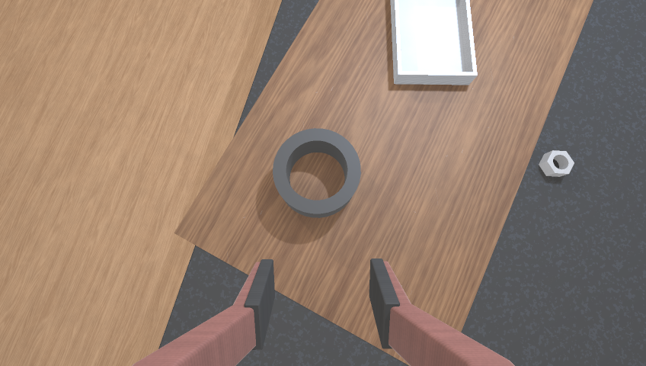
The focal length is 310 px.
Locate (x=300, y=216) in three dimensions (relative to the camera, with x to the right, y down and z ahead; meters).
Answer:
(-0.030, 0.046, 0.417)

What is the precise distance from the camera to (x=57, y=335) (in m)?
1.16

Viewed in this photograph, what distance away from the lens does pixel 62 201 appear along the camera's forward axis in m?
1.26

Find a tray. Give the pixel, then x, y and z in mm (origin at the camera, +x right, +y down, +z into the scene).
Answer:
(433, 42), at (168, -214, 471)

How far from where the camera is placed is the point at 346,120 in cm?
44.7

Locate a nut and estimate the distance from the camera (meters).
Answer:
[561, 161], 0.429 meters

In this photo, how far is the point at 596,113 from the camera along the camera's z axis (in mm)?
453

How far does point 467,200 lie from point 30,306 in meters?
1.58

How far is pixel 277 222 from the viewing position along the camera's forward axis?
0.41m

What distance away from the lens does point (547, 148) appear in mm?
441

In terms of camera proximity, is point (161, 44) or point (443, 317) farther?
point (161, 44)

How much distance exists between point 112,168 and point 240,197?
1.17 metres

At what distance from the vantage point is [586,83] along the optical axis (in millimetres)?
463

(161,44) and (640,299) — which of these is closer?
(640,299)

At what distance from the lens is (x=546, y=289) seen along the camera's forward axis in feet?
1.31

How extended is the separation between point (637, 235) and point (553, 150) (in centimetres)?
15.7

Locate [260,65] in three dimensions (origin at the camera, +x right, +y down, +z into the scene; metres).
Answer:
(-0.094, -0.177, 0.465)

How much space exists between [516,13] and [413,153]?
29.1cm

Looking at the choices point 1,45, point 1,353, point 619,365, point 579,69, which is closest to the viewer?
point 619,365
